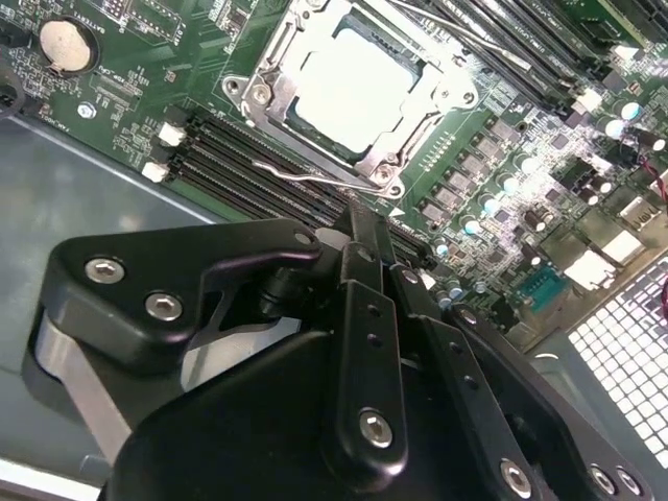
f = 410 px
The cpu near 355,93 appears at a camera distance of 187 millimetres.
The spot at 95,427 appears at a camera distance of 67 millimetres.
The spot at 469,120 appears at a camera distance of 202 millimetres.
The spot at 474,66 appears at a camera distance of 189 millimetres.
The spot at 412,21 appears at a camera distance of 178 millimetres.
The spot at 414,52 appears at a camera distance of 183 millimetres.
